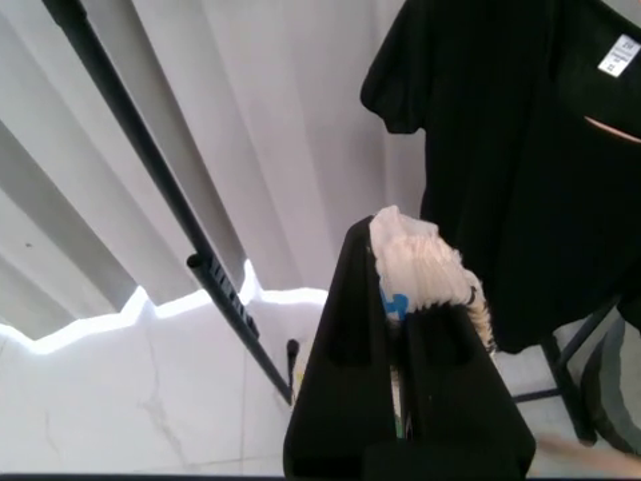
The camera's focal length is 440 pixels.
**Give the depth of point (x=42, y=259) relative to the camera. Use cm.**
about 106.7 cm

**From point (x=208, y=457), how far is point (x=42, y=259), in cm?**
about 64.1 cm

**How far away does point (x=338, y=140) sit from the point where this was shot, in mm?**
about 866 mm

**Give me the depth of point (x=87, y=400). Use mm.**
about 1236 mm

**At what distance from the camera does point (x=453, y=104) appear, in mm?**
about 551 mm

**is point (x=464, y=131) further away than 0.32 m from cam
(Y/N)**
Y

